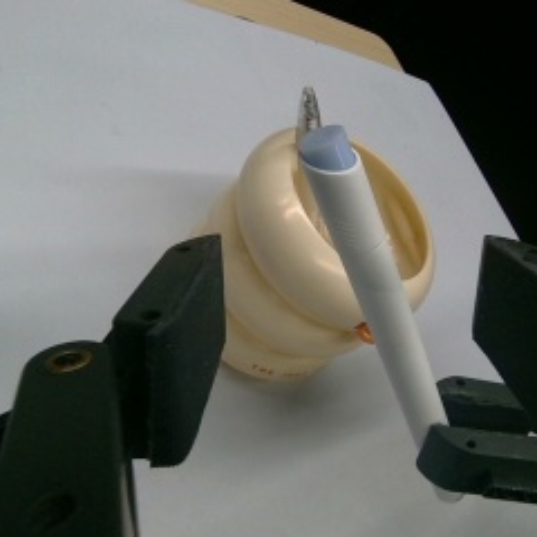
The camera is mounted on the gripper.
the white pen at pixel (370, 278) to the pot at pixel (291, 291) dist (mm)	76
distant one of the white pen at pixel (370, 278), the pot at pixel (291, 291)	pot
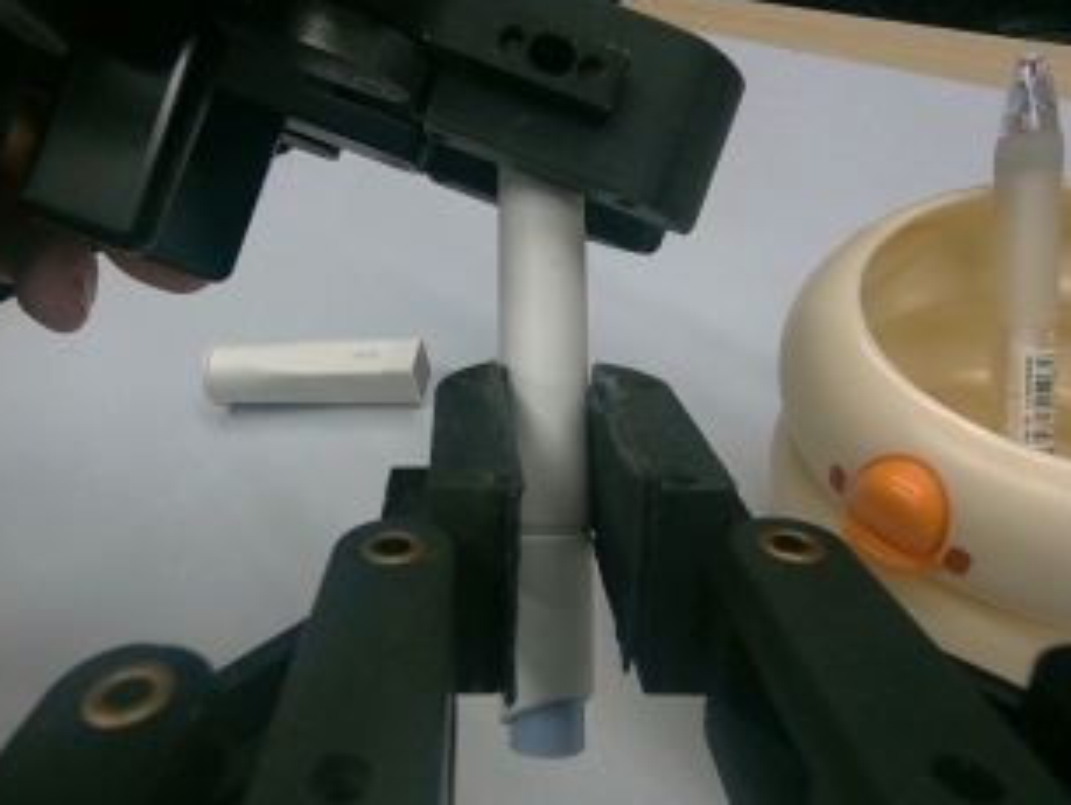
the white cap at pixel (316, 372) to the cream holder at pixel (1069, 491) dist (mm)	234
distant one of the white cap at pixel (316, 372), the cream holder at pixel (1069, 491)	white cap
